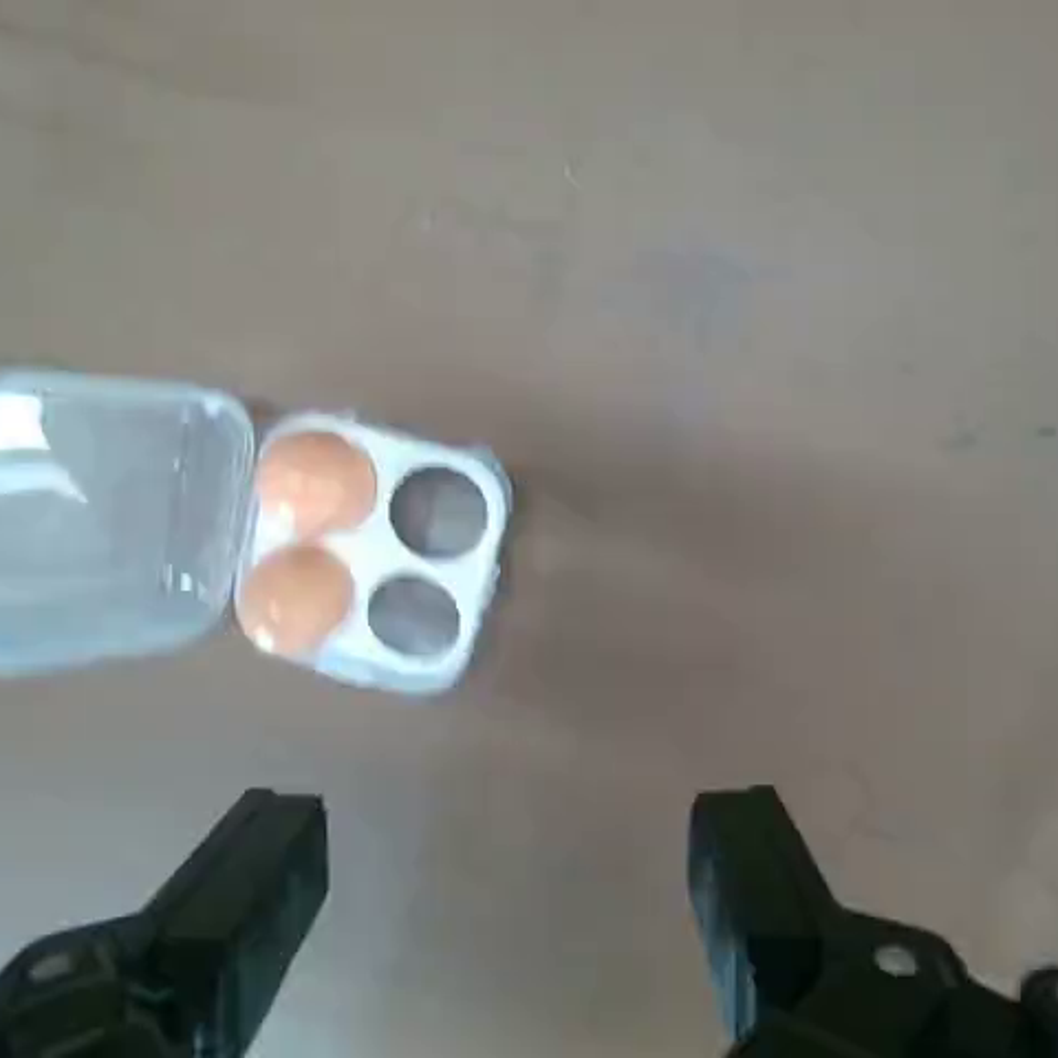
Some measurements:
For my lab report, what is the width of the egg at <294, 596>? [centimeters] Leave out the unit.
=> 4.6
